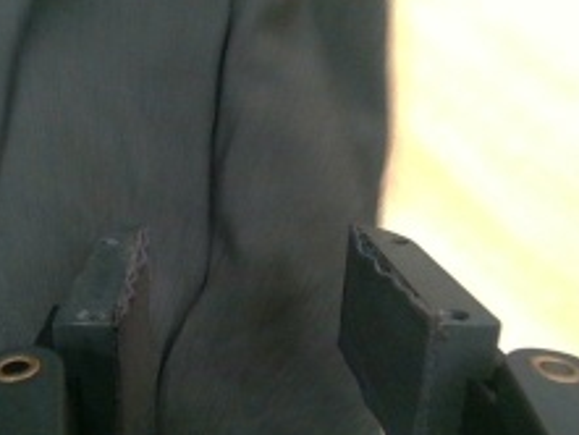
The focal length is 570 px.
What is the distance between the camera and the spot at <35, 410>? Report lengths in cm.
5.8
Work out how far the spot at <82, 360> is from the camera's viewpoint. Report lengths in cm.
7.0
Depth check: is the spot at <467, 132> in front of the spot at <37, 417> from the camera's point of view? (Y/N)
N.
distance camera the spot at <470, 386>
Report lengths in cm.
7.7
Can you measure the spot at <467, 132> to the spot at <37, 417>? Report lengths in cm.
15.4
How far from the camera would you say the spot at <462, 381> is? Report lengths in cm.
7.8
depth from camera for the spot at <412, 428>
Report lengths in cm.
8.1
